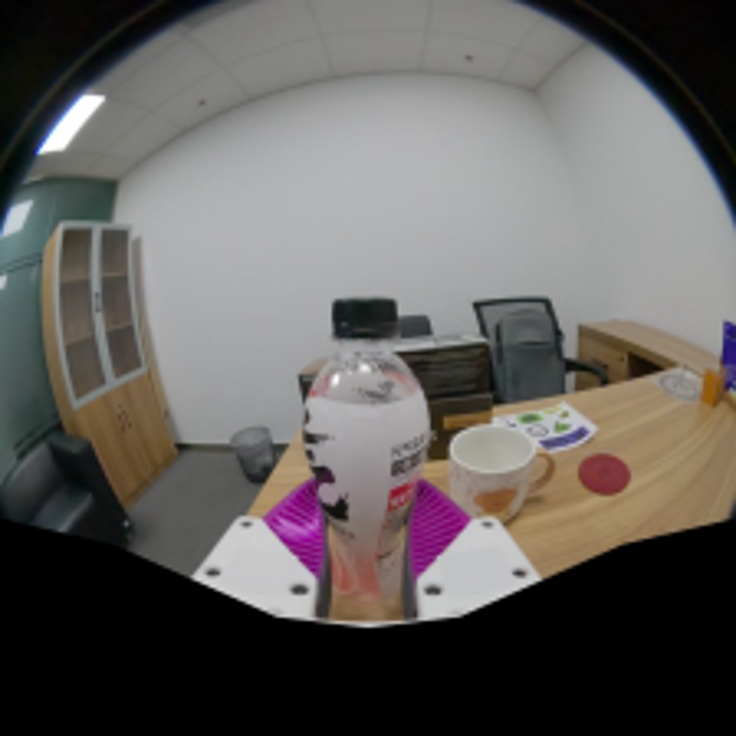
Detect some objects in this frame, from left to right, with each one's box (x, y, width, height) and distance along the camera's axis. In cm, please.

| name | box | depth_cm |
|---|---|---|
| mesh trash bin | [230, 427, 46, 56] | 154.1 |
| black office chair | [398, 315, 36, 23] | 133.0 |
| white mug | [450, 424, 105, 98] | 22.5 |
| black office chair | [473, 296, 135, 108] | 103.8 |
| white paper sheet | [493, 401, 105, 52] | 40.0 |
| gray backpack | [493, 309, 72, 95] | 103.9 |

